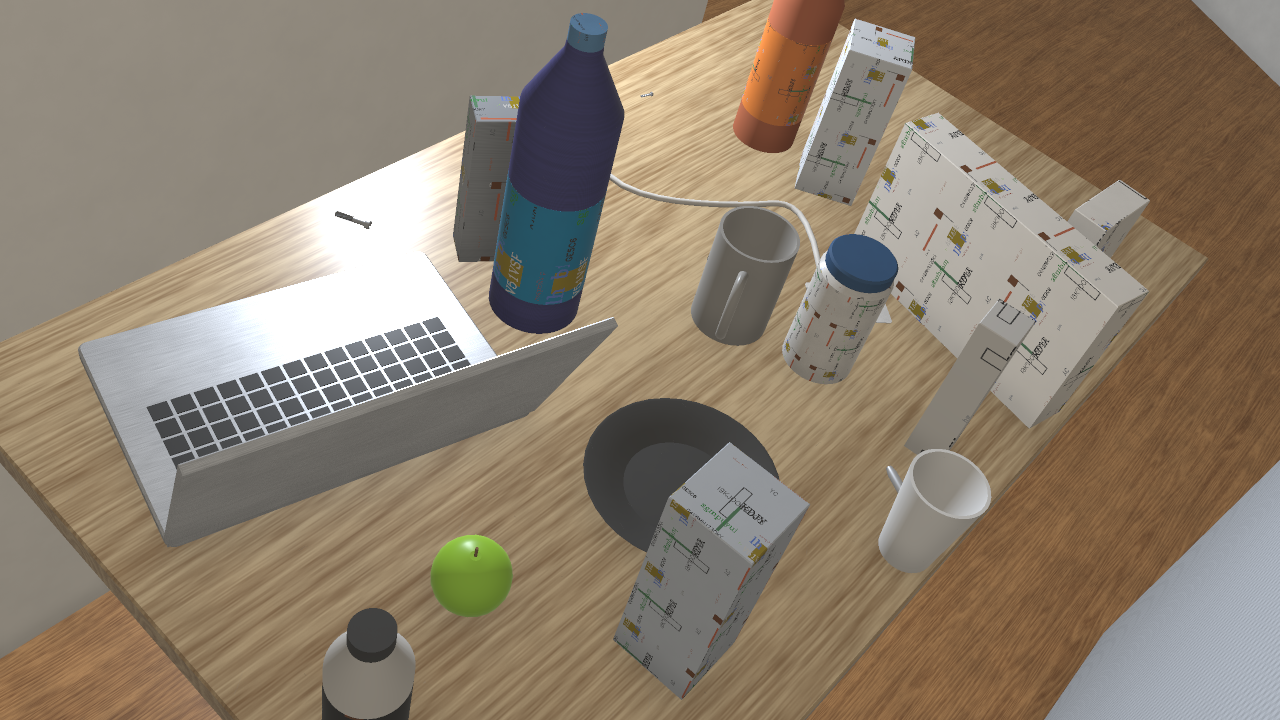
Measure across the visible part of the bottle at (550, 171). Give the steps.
Physical size ≈ 8.5 cm
Edges: (509, 164), (608, 181)
Size in pixels = √((608 − 509)² + (181 − 164)²) = 100 px
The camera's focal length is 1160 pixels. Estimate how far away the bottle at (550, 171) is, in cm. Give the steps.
Distance from the camera = focal length × physical size / size in pixels = 1160 × 8.5 / 100 = 98.6 cm
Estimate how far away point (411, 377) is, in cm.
101.7
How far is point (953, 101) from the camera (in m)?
1.54
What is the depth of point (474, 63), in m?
1.42
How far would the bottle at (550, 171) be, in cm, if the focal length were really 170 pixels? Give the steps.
Distance from the camera = focal length × physical size / size in pixels = 170 × 8.5 / 100 = 14.4 cm
